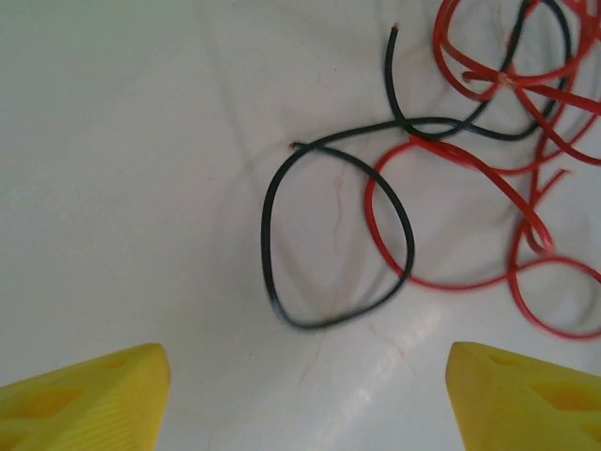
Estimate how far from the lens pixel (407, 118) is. ~6.4 inches
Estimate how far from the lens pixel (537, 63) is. ~7.1 inches
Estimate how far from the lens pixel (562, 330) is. ~6.8 inches
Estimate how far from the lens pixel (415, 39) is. ~6.6 inches
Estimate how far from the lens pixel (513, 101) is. ~6.9 inches
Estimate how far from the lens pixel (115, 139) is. ~5.5 inches
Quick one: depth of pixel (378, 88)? ~6.4 inches
